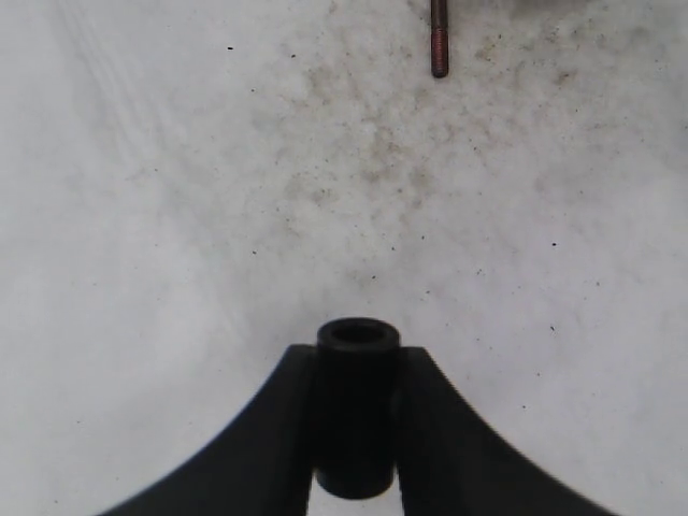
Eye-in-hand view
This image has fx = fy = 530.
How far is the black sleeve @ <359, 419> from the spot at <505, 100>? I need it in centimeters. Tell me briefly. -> It's about 25.3 cm.
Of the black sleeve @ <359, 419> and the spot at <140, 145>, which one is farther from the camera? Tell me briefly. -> The farther one is the spot at <140, 145>.
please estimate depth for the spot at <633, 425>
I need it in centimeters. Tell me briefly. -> 27.5 cm.
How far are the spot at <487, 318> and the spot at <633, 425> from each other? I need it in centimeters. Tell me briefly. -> ~9.1 cm
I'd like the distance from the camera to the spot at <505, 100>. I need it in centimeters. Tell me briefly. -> Its depth is about 31.4 cm.
